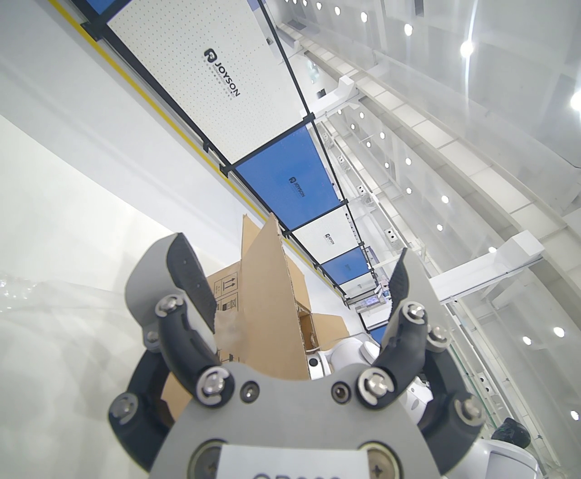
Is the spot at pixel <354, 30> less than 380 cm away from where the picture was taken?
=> No.
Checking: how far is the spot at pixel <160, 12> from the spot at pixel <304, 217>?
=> About 2.590 m.
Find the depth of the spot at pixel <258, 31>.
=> It's about 1.603 m away.
